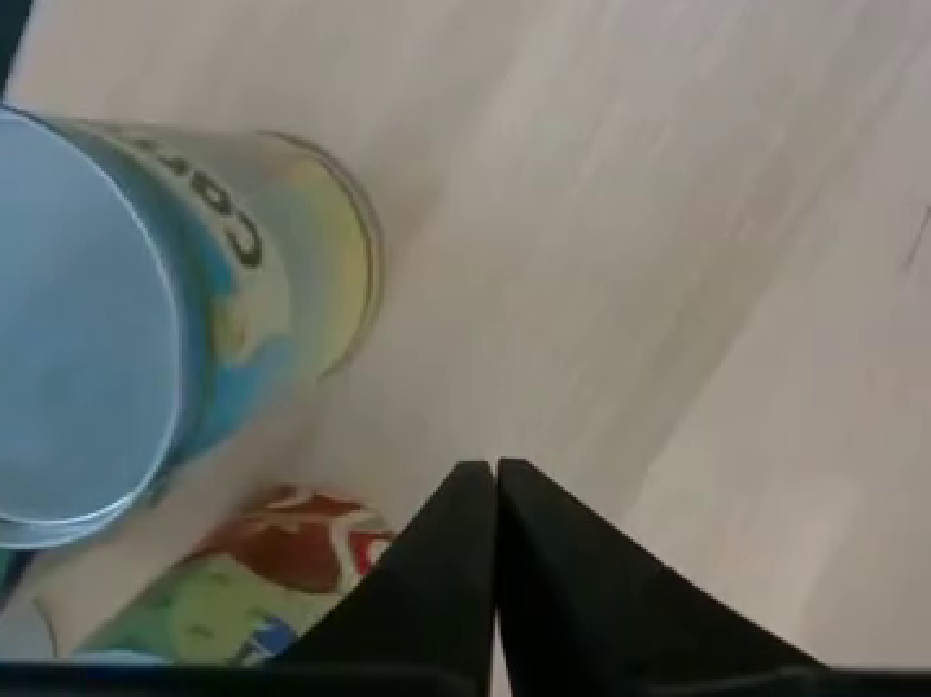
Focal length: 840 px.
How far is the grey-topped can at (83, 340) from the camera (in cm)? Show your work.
Real span ≈ 6.4 cm
Endpoints: (64, 541), (104, 126)
Span in pixels = √((104 - 64)² + (541 - 126)²) = 417 px
Distance from the camera = focal length × real span / span in pixels = 840 × 6.4 / 417 = 12.9 cm
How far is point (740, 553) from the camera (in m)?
0.34
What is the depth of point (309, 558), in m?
0.20
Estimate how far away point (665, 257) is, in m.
0.19
